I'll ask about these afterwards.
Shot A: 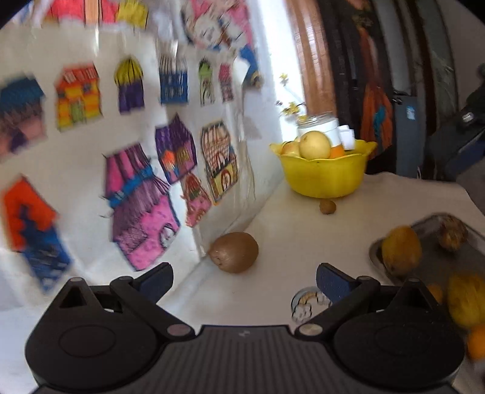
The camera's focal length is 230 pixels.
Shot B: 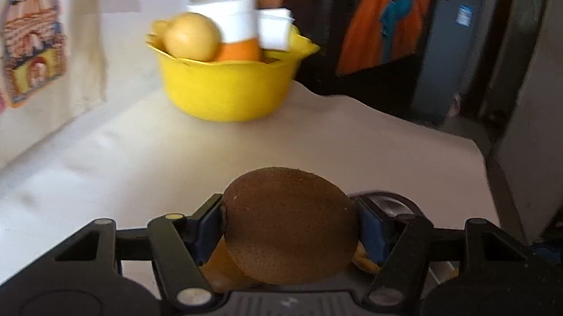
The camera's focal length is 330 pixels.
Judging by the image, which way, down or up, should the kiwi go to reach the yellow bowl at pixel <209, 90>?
up
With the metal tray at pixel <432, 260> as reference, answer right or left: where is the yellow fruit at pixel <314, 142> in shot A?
left
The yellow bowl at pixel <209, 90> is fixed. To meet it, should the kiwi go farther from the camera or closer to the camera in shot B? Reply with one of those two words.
farther
